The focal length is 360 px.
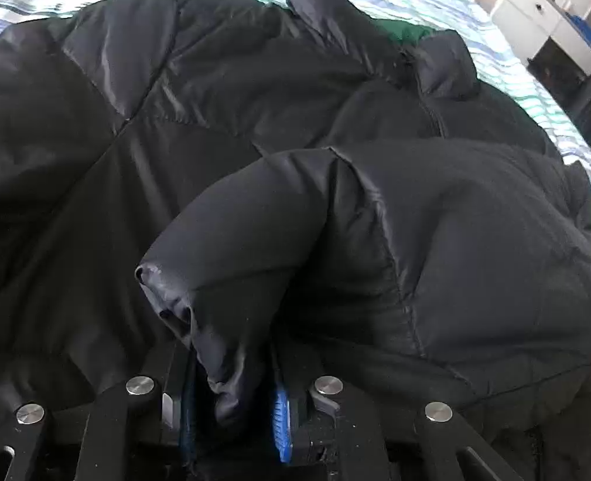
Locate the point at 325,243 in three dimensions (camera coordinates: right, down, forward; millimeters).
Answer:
(10, 1, 118)

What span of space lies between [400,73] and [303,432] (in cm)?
27.5

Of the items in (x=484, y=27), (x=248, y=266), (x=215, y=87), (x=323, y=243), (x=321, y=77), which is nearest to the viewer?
(x=248, y=266)

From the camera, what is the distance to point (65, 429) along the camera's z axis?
59 millimetres

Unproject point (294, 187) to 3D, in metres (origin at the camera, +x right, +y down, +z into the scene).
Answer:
(0.000, -0.016, 0.111)

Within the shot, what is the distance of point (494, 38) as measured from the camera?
2.180ft

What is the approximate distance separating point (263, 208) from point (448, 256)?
0.077m

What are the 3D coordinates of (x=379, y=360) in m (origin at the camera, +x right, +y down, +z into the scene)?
(0.031, 0.042, 0.124)

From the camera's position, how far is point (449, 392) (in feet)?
0.401

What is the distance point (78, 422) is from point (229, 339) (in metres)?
0.042

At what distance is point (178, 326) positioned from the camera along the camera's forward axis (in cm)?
9.0

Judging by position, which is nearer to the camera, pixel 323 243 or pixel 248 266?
pixel 248 266

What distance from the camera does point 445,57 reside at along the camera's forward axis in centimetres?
29.1

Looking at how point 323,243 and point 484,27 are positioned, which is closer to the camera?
point 323,243

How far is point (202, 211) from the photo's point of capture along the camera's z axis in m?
0.099

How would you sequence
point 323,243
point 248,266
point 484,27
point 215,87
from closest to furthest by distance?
point 248,266
point 323,243
point 215,87
point 484,27

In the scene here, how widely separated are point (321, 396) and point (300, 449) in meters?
0.014

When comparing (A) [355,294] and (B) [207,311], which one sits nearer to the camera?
(B) [207,311]

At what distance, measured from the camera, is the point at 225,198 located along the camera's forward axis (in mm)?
102

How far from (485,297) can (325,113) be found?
135 mm

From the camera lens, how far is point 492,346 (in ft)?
0.435

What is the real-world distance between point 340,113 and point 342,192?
11.0 cm

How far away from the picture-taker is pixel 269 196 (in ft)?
0.348
